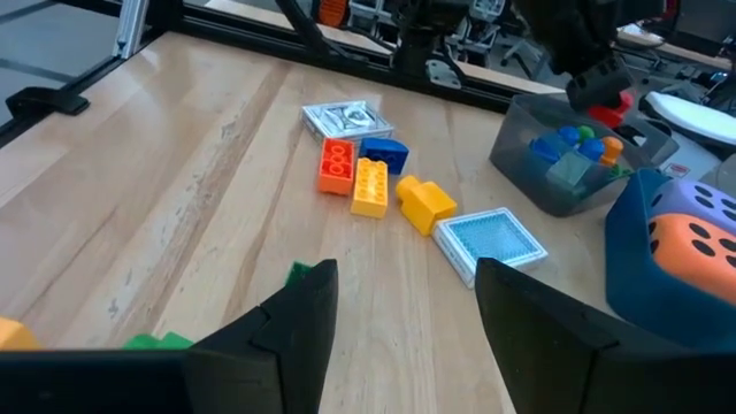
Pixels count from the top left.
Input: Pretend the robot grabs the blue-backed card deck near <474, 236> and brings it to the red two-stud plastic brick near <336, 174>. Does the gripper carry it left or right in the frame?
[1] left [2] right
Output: 1
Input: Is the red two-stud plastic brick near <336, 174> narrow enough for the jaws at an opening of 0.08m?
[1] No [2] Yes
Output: 2
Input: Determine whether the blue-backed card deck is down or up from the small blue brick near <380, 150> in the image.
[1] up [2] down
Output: 2
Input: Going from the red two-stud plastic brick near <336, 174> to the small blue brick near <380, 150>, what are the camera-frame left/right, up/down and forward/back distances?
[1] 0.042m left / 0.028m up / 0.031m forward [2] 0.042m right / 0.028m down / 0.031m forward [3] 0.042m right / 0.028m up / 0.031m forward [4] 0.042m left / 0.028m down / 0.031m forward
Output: 3
